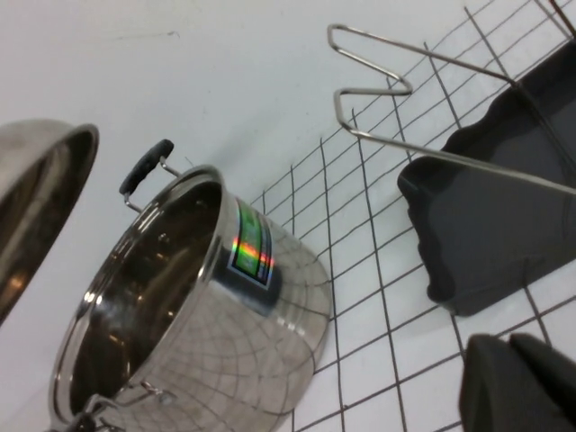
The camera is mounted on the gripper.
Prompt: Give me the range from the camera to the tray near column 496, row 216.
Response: Approximately 0.352 metres.

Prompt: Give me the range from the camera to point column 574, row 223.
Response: Approximately 0.306 metres.

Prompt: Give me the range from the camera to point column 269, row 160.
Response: Approximately 0.643 metres.

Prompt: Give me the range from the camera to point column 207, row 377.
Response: Approximately 0.346 metres.

